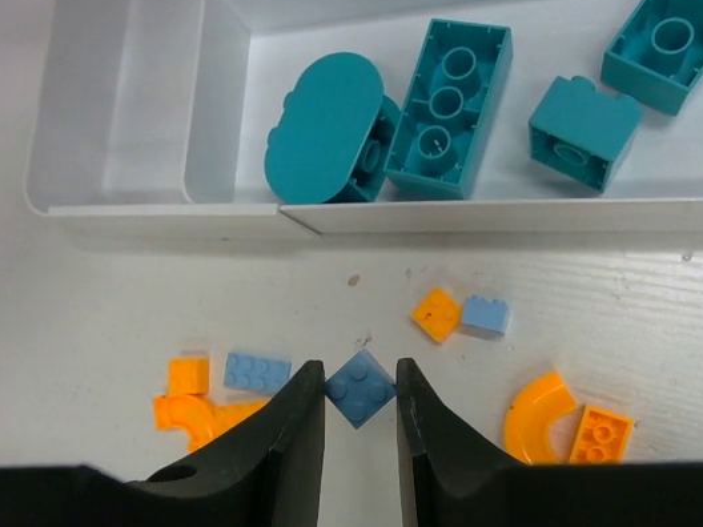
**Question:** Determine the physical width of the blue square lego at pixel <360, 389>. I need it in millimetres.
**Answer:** 18 mm

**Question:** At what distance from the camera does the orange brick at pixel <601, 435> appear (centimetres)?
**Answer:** 18.3 cm

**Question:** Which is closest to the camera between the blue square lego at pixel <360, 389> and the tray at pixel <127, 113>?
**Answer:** the blue square lego

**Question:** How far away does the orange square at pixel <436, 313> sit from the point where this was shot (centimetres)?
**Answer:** 20.6 cm

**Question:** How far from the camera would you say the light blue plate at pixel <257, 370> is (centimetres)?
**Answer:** 23.5 cm

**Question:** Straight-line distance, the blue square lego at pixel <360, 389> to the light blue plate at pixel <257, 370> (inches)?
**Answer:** 3.9 in

